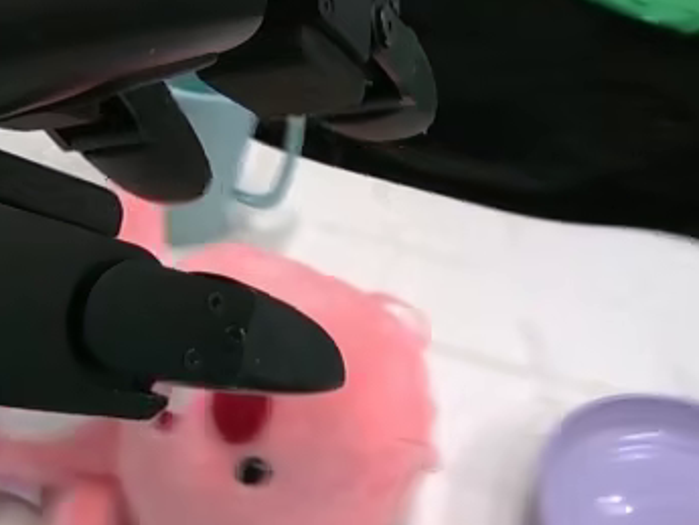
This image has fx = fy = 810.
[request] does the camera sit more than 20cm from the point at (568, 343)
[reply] Yes.
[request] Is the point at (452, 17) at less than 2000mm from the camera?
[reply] Yes.
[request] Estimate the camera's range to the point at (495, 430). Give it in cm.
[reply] 42.6
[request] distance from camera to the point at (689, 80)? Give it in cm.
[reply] 87.3
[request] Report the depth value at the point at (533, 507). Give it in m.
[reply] 0.388
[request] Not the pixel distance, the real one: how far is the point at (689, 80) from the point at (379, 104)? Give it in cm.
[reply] 82.1
